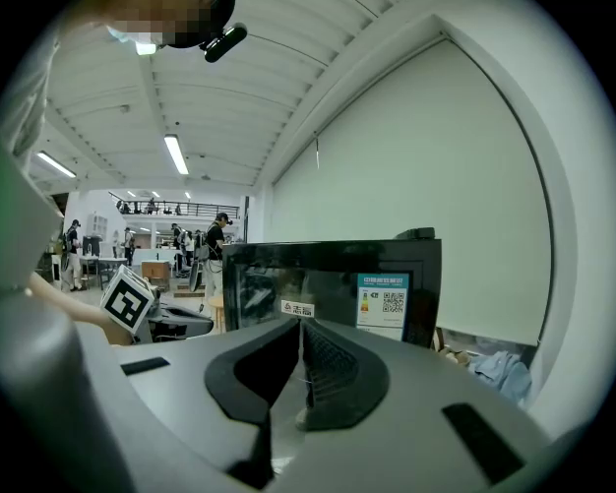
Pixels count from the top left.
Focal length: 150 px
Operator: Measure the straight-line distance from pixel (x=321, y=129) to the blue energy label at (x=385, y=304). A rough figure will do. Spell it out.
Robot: Two hundred thirteen centimetres.
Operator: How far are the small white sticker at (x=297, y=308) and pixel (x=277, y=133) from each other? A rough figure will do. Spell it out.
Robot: Two hundred seventy-three centimetres.
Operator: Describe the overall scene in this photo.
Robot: A gripper with dark jaws points toward a glossy black appliance-like object with stickers on its front, in a large white room with ceiling lights. Several people, some wearing caps, are standing in the background on the left. A large pale screen or blind covers much of the wall on the right.
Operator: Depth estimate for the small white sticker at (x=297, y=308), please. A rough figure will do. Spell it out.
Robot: Twenty-three centimetres.
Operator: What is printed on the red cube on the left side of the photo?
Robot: The cube is white, not red, and it has a black square marker pattern on it.
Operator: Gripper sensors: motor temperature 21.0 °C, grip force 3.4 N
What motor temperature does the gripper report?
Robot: The gripper reports a motor temperature of 21.0 °C.
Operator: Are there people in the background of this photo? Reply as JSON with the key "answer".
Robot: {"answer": "yes"}
